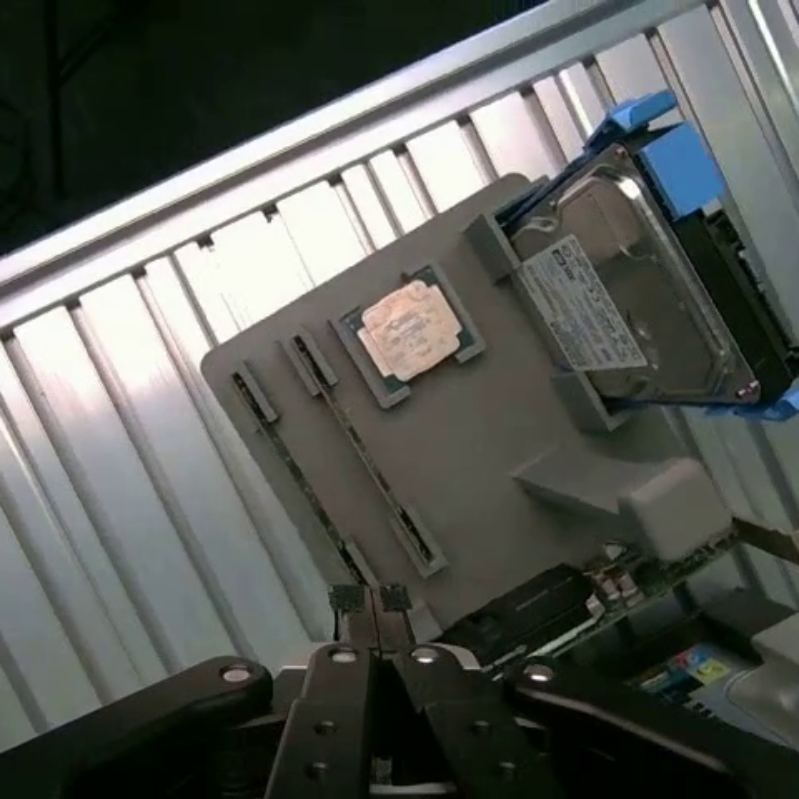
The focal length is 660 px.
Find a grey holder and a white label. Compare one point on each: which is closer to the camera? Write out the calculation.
Grey holder: pixel (666, 503), depth ≈ 22.4 cm
White label: pixel (560, 278), depth ≈ 29.4 cm
Compare the depths: 22.4 < 29.4
Closer: grey holder
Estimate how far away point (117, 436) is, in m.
0.360
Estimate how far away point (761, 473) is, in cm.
37.8
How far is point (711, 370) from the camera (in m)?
0.228
